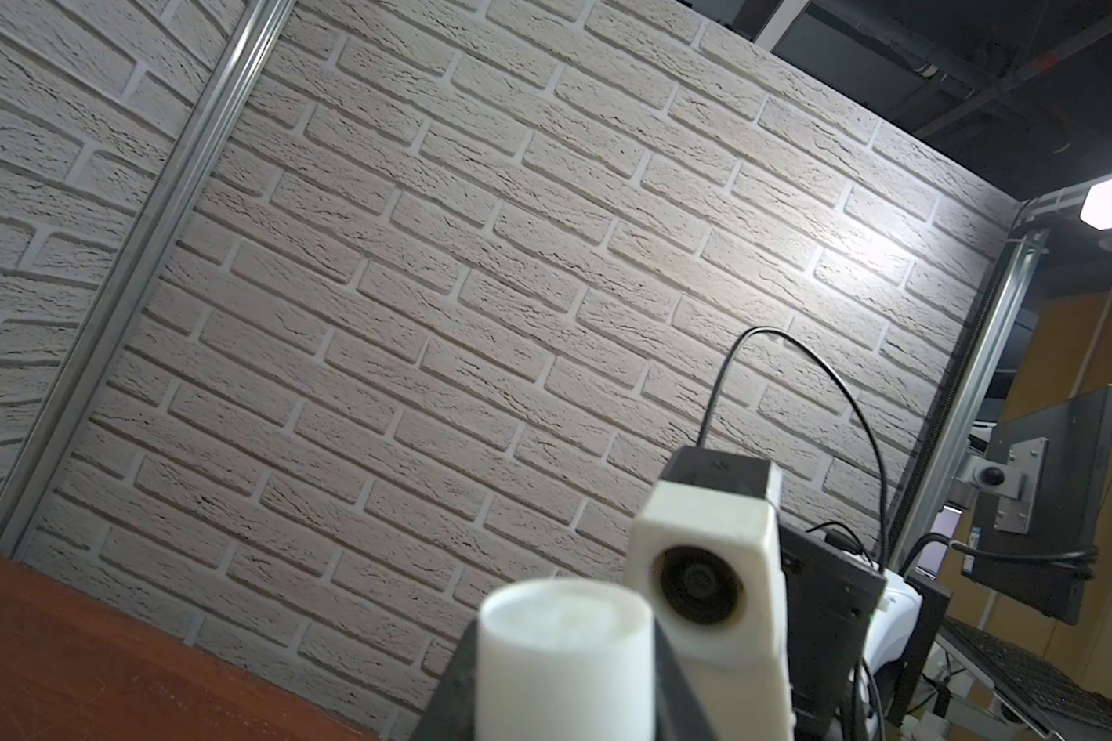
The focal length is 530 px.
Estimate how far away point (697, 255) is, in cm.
69.7
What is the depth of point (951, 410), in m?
0.707
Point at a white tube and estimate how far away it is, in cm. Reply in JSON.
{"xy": [564, 699], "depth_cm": 6.3}
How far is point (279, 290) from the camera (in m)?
0.671
